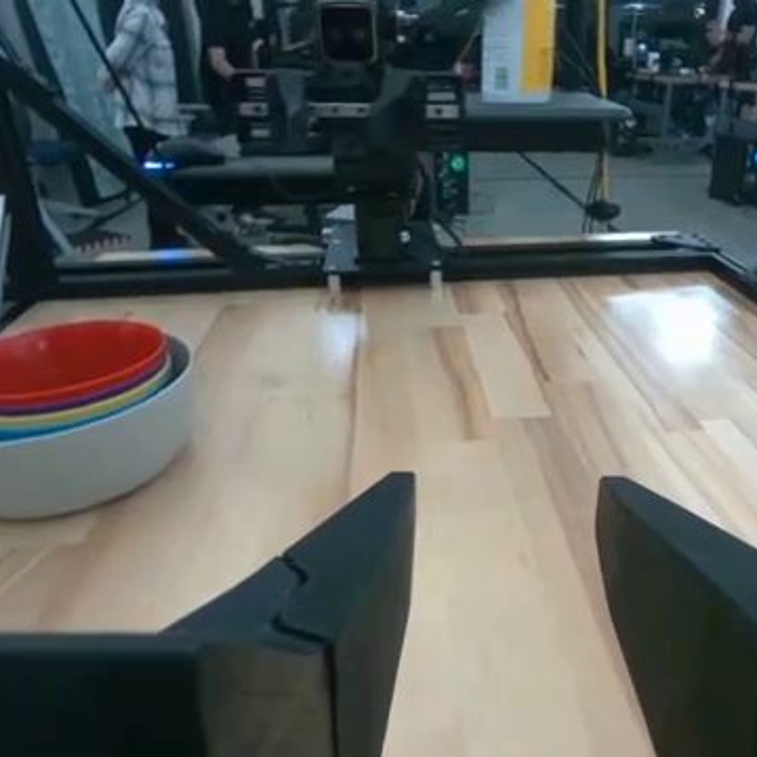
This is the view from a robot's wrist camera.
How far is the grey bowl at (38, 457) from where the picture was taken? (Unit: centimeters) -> 36.5 cm.
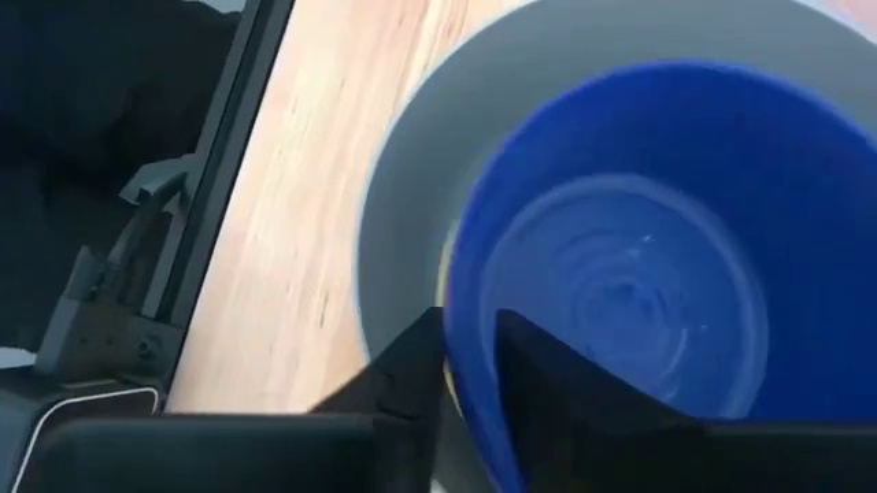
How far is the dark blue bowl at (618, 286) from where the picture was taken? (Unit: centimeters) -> 14.2 cm.
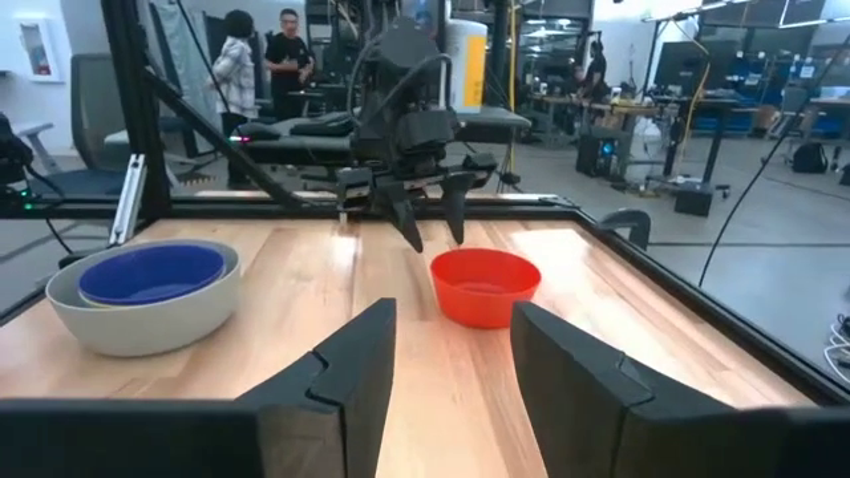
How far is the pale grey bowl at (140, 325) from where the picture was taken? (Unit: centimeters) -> 37.0 cm.
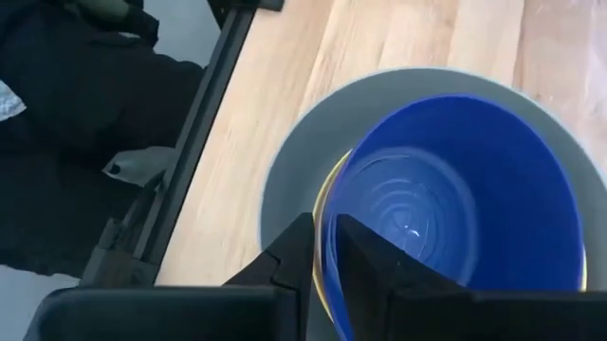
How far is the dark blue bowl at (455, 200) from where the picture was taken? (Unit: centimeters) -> 14.5 cm.
